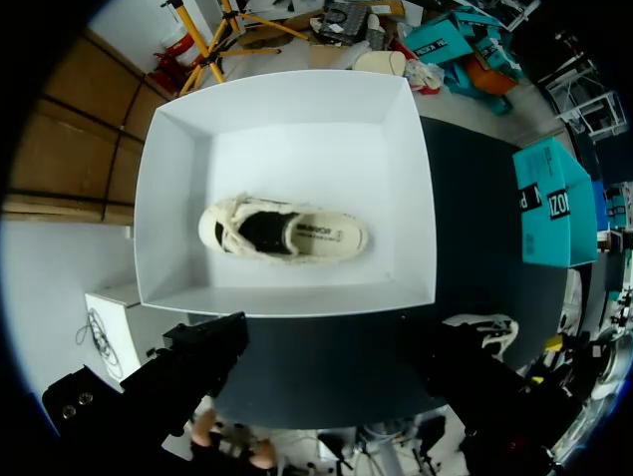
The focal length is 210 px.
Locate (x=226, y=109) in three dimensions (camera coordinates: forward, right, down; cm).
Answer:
(27.3, -14.6, -20.8)

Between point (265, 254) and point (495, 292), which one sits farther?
point (495, 292)

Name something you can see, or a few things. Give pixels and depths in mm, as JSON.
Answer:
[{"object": "shoebox", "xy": [416, 197], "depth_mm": 240}]

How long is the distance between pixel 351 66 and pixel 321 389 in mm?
1550

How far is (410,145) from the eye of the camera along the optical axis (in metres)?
0.239

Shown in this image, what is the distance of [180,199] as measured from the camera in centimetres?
32.0

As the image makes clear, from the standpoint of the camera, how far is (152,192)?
0.238 meters

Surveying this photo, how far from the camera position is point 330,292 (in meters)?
0.292

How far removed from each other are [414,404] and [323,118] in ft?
2.082

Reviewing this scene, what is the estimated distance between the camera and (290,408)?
34.1cm

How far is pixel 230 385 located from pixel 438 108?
1.788 metres

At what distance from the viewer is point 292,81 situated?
22.7cm

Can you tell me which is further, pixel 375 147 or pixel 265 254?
pixel 375 147

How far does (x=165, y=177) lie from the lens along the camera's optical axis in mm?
271

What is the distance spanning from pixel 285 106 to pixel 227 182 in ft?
0.543

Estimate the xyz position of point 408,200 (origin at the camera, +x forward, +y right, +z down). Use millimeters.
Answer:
(265, 124, -52)

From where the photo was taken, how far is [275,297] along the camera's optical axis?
275 millimetres
